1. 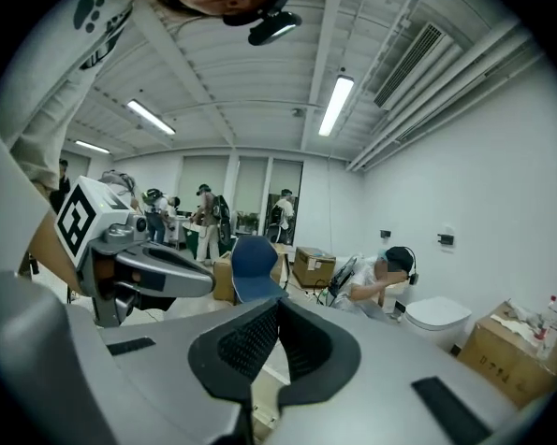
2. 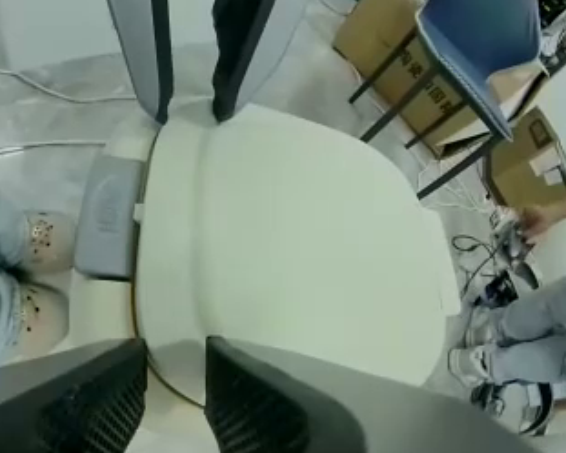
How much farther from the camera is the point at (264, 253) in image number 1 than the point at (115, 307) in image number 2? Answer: 1.25 m
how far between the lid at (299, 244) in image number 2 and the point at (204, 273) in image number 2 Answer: 0.06 m
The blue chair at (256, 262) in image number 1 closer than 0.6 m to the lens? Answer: No
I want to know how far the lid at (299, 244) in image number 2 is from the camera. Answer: 0.16 m
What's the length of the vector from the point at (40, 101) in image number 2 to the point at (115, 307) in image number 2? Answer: 0.69 m
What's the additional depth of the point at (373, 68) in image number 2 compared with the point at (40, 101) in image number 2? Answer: 0.89 m
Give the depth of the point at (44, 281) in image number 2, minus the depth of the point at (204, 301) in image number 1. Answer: -1.02 m
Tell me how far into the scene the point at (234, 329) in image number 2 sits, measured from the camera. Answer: 0.13 m
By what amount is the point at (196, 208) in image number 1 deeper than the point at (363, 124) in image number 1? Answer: 1.68 m
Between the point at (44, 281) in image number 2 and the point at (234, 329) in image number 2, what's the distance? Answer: 0.46 m
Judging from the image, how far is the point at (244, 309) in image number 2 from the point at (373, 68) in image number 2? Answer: 1.55 m
